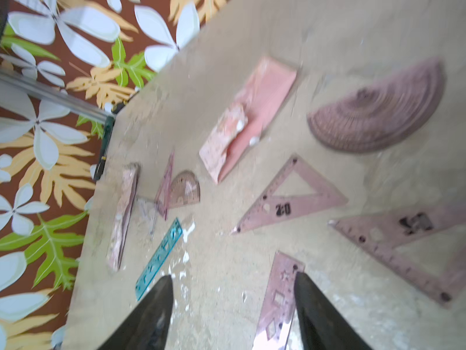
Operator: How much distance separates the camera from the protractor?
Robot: 16.5 cm.
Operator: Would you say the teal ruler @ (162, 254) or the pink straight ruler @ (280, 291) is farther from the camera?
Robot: The teal ruler.
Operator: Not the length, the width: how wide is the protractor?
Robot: 5.4 cm.
